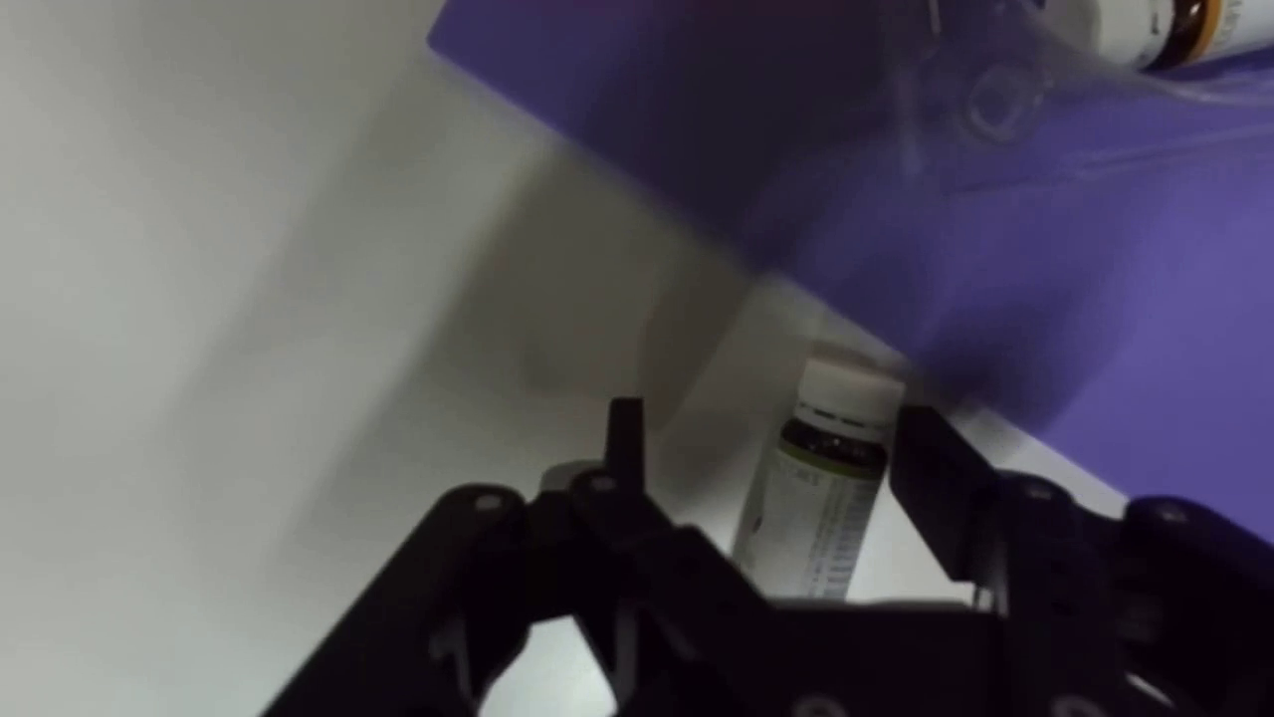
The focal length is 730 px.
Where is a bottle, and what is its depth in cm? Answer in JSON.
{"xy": [818, 509], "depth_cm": 16.3}
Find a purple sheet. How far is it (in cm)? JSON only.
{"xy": [1165, 340], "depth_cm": 17.5}
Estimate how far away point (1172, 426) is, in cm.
17.8
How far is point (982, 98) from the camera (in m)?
0.17
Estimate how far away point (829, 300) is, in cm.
17.2
